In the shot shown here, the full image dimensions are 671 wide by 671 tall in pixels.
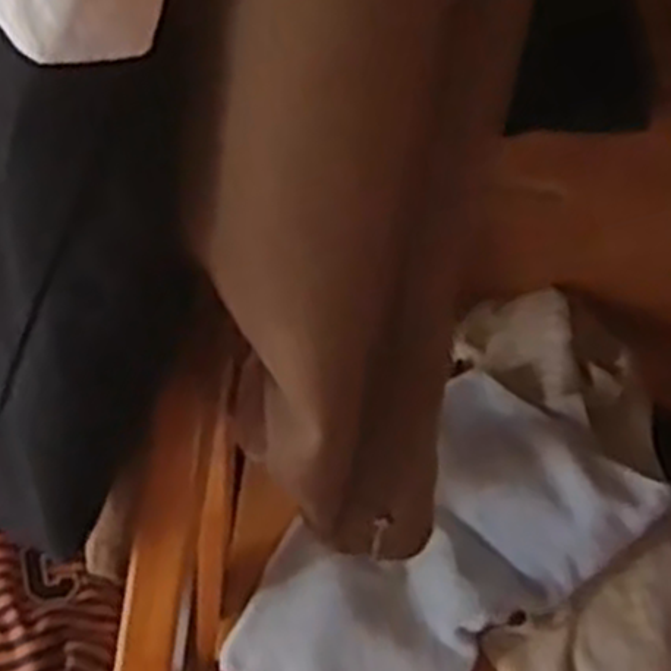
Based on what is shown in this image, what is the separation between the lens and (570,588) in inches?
35.50

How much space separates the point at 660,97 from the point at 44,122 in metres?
0.650

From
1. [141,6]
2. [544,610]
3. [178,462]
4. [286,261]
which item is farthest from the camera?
[544,610]

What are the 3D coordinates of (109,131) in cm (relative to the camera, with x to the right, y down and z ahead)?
(-6.3, -5.7, 32.0)

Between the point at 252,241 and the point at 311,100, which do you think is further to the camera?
the point at 252,241

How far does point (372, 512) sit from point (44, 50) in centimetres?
28.3

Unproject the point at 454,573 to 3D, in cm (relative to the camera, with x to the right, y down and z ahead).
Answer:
(8.8, 17.7, 89.4)

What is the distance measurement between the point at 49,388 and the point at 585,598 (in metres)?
0.628

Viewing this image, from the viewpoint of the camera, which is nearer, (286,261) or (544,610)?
(286,261)

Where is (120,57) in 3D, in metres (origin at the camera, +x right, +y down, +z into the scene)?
(-0.056, -0.073, 0.302)

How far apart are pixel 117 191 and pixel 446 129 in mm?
104

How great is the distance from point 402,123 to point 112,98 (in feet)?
0.283

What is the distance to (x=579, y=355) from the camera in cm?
101.2

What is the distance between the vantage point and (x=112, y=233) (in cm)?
34.7

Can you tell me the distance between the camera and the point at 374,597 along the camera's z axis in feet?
3.004

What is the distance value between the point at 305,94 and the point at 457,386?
2.222 ft

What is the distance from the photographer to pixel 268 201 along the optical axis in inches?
13.38

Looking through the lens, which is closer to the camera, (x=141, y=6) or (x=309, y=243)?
(x=141, y=6)

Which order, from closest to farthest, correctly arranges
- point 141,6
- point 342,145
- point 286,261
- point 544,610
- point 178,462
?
point 141,6, point 342,145, point 286,261, point 178,462, point 544,610

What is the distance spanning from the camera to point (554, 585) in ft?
2.948

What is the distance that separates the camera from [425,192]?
14.95 inches

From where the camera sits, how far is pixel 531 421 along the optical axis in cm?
95.2

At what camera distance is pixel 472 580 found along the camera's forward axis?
0.896 m
